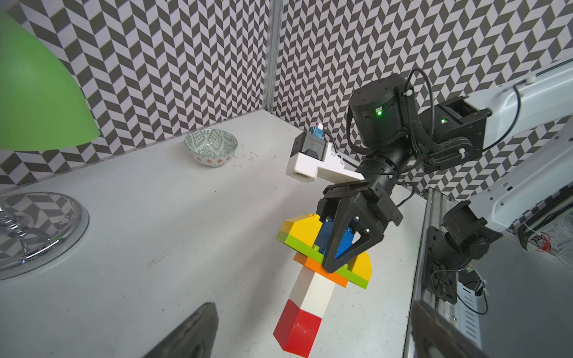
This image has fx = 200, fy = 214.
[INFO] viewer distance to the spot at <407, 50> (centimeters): 56.7
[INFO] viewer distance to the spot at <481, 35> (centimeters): 47.5
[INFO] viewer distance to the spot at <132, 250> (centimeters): 32.6
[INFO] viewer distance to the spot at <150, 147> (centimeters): 50.3
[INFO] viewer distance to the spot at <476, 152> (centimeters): 24.9
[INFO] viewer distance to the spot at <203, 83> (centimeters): 56.8
